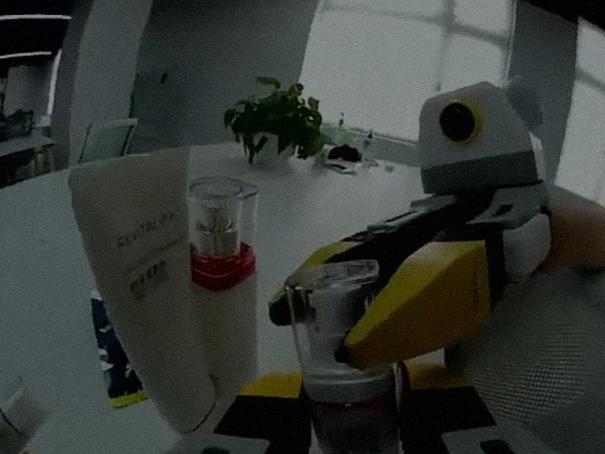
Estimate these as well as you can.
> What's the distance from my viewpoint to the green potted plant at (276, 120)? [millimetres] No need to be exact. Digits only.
926
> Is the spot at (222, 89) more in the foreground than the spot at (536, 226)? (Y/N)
N
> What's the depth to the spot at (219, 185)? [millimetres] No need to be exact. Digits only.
149
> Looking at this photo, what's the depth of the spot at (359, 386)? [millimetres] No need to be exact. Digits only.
75
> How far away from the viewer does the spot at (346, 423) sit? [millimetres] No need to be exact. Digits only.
76
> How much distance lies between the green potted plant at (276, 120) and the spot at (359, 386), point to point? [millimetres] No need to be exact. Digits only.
949
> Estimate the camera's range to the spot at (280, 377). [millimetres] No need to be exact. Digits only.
99
